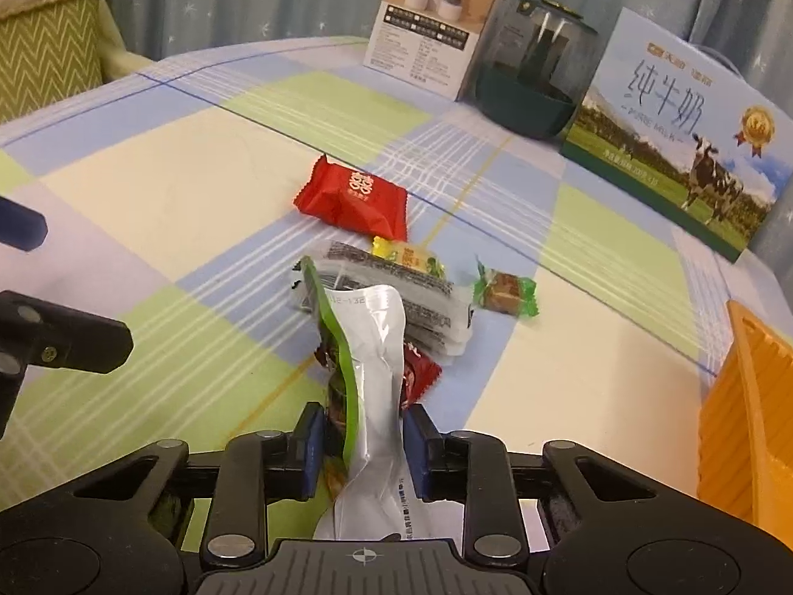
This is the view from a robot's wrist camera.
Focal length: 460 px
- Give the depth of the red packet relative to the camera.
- roughly 25.6 cm
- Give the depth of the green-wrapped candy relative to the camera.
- roughly 24.5 cm
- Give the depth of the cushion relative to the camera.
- roughly 62.6 cm
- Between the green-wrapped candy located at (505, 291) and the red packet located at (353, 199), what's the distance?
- roughly 10.0 cm
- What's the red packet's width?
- roughly 3.7 cm
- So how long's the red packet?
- roughly 6.4 cm
